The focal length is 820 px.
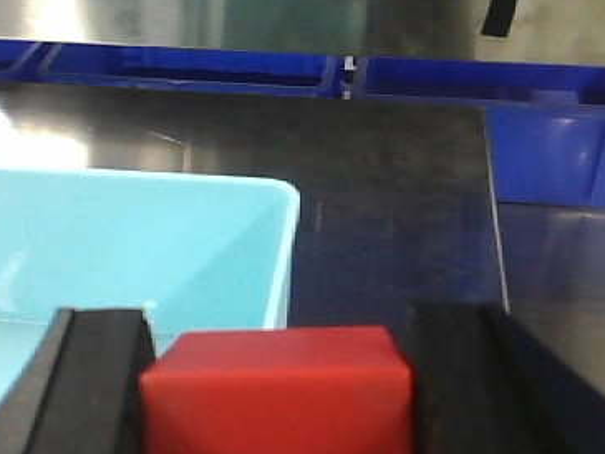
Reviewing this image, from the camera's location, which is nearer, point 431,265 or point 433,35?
point 431,265

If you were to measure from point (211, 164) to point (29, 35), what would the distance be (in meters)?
0.181

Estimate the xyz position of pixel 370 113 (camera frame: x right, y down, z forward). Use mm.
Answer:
(50, -84, 600)

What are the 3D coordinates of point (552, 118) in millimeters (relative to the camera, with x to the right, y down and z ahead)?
(325, -142, 1070)

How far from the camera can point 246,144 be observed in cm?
57.3

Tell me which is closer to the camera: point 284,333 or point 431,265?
point 284,333

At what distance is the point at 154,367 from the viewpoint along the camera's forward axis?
3.98 inches

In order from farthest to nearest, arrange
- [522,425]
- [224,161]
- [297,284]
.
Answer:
[224,161] > [297,284] > [522,425]

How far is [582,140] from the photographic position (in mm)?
1087

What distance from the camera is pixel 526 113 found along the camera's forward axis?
106.8 centimetres

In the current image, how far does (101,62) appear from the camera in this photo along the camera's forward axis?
1.207m

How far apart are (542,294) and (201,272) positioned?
738 millimetres

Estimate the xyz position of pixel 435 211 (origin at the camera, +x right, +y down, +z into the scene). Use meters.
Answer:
(0.082, -0.010, 0.514)

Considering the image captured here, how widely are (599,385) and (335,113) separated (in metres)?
0.531

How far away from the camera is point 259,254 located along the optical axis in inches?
15.51

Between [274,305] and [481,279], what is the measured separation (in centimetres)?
19.1

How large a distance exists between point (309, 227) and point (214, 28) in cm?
17.4

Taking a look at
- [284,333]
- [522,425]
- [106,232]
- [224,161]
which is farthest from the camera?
[224,161]

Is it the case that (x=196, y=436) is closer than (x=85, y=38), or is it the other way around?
(x=196, y=436)

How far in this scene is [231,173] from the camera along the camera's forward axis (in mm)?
548

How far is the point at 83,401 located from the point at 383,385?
0.112ft

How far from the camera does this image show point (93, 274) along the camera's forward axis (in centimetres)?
41.5

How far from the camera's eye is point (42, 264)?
1.363 feet
